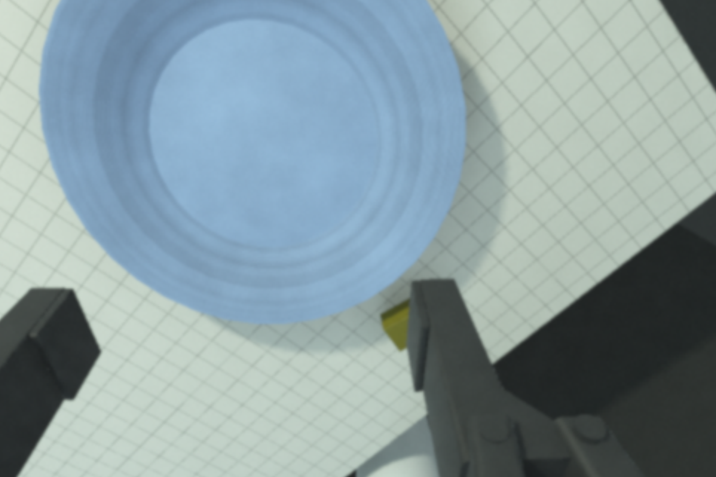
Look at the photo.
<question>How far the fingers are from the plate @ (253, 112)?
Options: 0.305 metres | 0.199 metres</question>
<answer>0.199 metres</answer>
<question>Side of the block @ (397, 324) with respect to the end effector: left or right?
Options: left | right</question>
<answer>right</answer>
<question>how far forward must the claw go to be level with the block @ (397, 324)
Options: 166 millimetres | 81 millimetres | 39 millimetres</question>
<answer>166 millimetres</answer>
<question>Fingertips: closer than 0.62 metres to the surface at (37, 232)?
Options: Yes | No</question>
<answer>Yes</answer>
